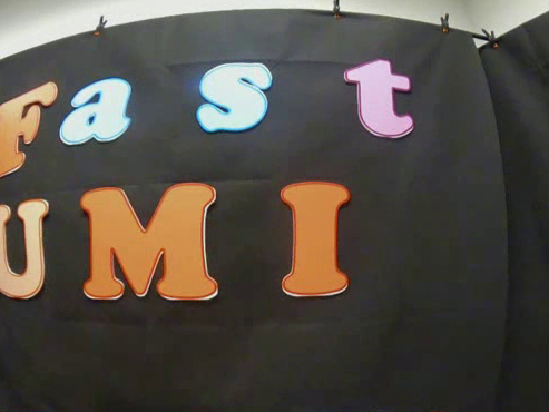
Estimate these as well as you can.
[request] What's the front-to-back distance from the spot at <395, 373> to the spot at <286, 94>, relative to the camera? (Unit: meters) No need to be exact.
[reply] About 0.15 metres
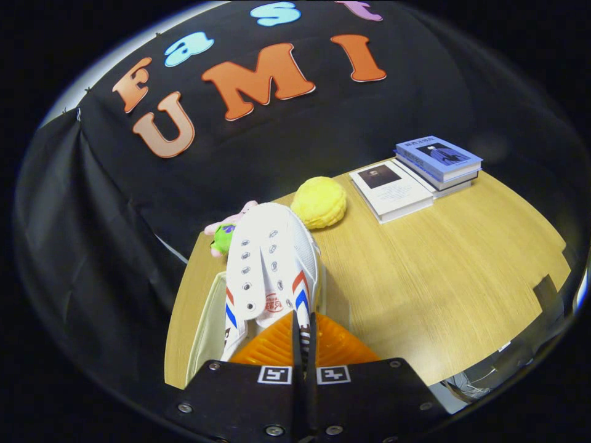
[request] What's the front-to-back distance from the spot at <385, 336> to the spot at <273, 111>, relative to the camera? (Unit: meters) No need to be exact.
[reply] About 0.38 metres
